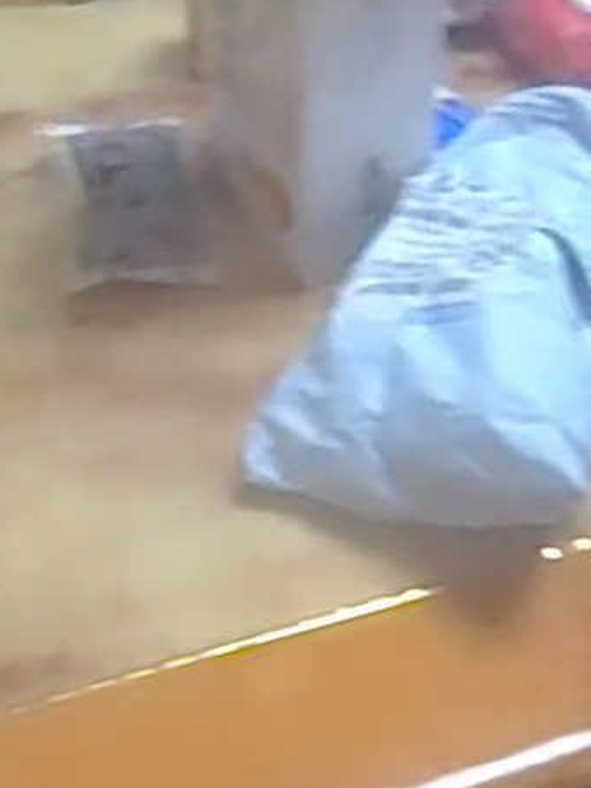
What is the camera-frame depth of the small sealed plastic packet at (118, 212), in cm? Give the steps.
Opposite edges: (43, 130), (212, 279)
Physical size across the line of sight ~ 12.0 cm
Apparent size = sqrt((212 - 43)**2 + (279 - 130)**2) = 225 px
Focal length ~ 1370 px
Depth = focal length * physical size / apparent size = 1370 * 12.0 / 225 = 73.1 cm
